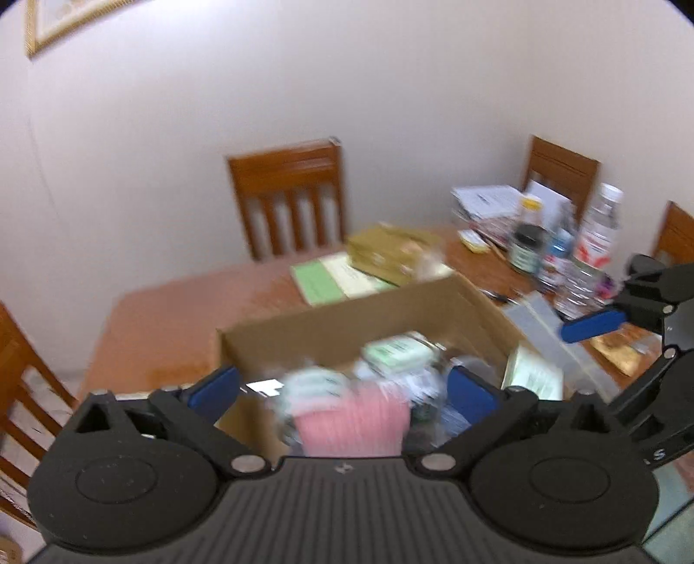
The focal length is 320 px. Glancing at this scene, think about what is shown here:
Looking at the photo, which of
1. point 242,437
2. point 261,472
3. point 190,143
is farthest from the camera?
point 190,143

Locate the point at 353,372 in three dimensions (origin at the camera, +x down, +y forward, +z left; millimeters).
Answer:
(98, 384, -11)

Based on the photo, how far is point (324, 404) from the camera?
0.263 m

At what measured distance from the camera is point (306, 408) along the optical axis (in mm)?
262

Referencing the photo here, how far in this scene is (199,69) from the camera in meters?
0.772

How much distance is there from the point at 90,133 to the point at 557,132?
1.769 metres

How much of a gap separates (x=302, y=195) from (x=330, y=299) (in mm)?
708

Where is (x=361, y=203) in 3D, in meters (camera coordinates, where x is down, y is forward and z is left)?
(-0.335, 1.196, -0.069)

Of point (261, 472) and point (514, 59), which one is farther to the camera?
point (514, 59)

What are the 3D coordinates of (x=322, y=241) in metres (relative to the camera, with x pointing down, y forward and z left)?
(-0.182, 1.152, 0.075)

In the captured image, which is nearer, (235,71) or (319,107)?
(235,71)

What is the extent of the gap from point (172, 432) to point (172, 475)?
2.8cm

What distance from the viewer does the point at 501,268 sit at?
1.821 ft

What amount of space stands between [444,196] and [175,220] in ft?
3.473

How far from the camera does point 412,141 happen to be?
1.102 m

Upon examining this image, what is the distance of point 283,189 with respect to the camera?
1028mm

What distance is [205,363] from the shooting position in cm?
41.7

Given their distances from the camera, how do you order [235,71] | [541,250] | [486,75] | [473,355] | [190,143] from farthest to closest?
1. [486,75]
2. [190,143]
3. [235,71]
4. [541,250]
5. [473,355]

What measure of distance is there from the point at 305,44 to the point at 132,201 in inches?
31.37

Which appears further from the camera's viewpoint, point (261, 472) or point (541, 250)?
point (541, 250)

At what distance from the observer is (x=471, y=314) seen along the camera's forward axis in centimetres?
35.6

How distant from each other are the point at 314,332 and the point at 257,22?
1007 millimetres

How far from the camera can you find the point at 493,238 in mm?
625
